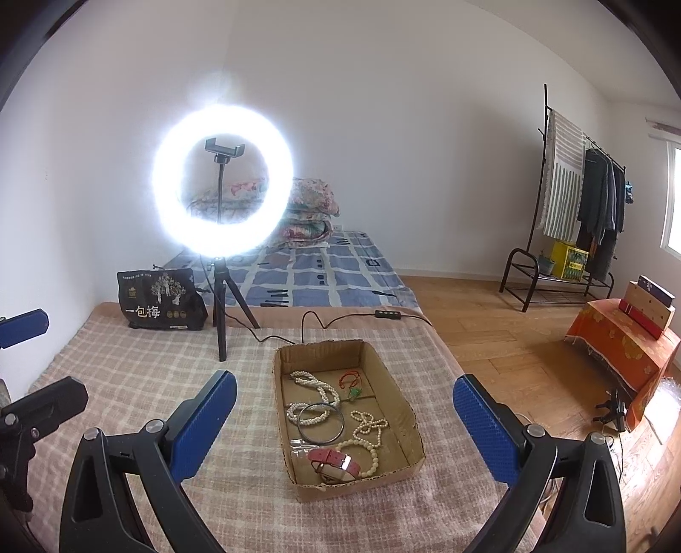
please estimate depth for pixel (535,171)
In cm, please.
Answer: 155.1 cm
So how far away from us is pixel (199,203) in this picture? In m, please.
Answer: 1.029 m
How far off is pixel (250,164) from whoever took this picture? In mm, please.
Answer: 1407 mm
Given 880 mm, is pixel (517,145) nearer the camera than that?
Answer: no
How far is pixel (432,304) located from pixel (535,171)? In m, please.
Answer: 1.519 m
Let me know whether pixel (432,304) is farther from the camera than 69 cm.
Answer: yes
